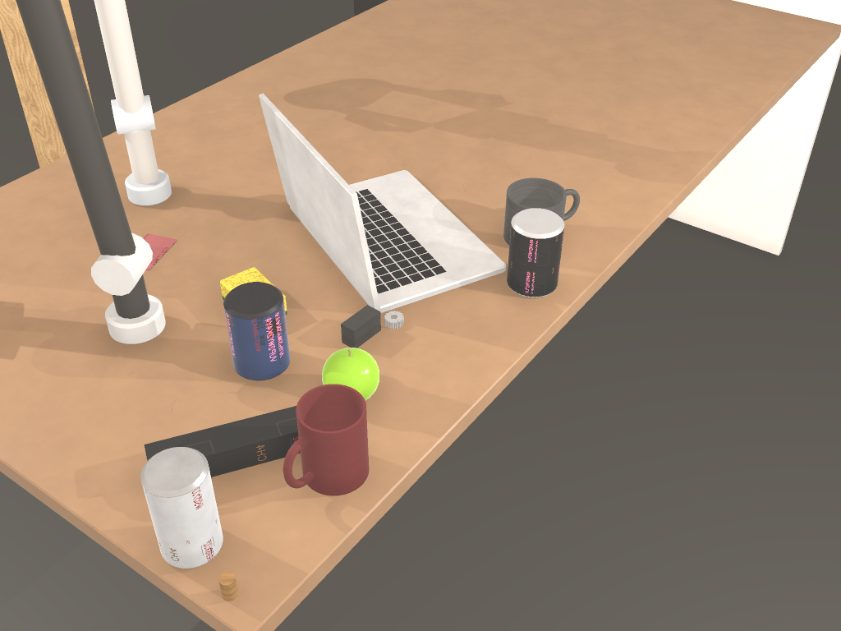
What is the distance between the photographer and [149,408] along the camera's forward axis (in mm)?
1166

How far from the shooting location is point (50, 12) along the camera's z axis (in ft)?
3.274

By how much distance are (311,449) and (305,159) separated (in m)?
0.461

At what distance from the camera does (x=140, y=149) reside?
4.849 feet

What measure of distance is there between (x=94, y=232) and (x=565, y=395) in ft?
4.026

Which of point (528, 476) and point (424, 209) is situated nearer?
point (424, 209)

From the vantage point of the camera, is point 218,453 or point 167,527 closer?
point 167,527

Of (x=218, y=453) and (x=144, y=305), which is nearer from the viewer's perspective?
(x=218, y=453)

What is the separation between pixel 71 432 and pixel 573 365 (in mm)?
1316

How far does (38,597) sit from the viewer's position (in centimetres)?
169.4

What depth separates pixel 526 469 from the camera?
1.939 m

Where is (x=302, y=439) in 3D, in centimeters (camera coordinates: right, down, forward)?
(-12.7, 13.4, 100.5)

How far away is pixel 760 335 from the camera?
2278 mm

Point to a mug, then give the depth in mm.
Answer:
(330, 451), 1012 mm

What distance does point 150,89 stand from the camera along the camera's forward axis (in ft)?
10.892

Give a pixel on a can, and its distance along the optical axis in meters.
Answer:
[257,330], 1.149 meters

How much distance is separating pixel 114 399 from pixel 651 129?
109.4cm

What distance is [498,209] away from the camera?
1.527 meters

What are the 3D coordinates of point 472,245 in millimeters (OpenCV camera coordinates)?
(80, -107, 1426)
